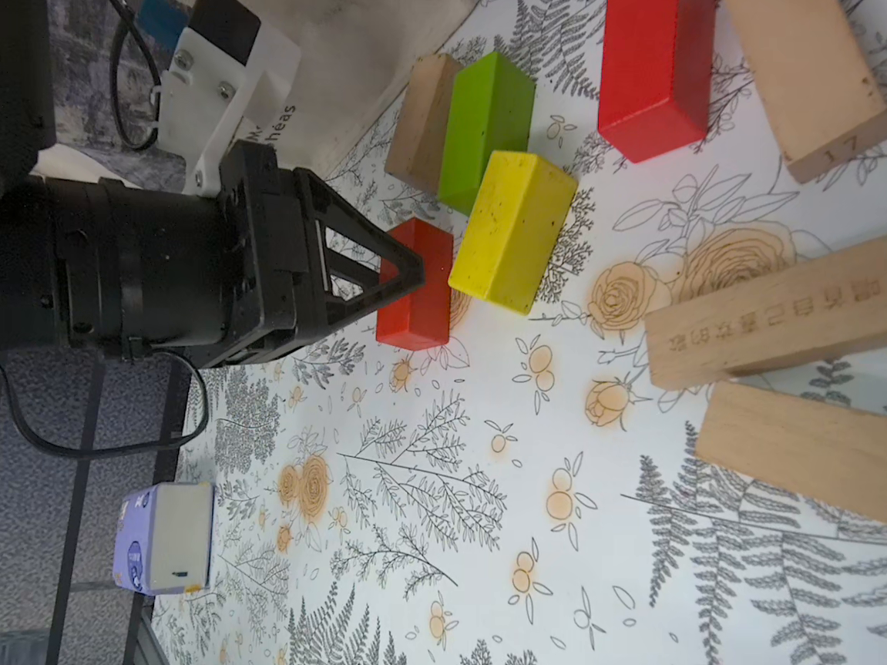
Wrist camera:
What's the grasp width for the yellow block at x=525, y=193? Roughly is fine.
around 40 mm
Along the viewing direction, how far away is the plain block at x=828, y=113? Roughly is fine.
around 146 mm
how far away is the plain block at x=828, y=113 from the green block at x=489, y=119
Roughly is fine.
around 133 mm
